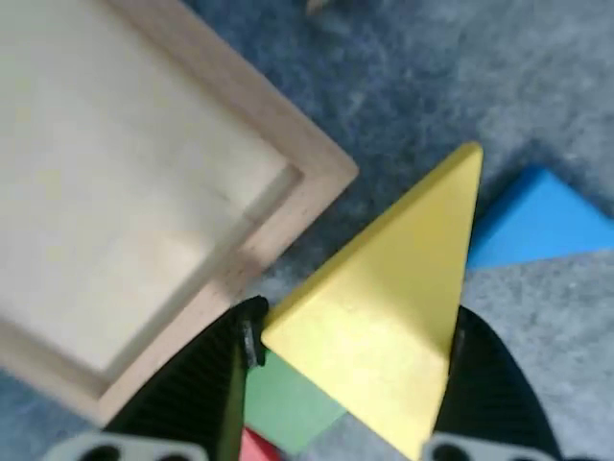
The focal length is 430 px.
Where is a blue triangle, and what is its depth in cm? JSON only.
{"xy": [540, 220], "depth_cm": 11.1}
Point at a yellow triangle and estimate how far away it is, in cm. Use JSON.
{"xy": [366, 328], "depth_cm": 10.3}
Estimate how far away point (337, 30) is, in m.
0.102
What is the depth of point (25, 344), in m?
0.134
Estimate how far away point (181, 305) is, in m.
0.126
